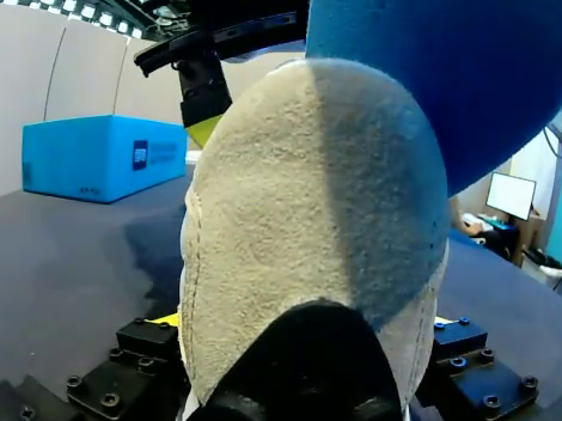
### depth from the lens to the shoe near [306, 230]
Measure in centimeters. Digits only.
5.8

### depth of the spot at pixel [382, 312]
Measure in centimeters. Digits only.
5.6

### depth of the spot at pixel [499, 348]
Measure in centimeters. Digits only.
11.0

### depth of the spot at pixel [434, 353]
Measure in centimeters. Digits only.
6.5

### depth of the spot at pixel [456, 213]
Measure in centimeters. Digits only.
156.1

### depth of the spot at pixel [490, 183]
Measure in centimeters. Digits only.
192.4

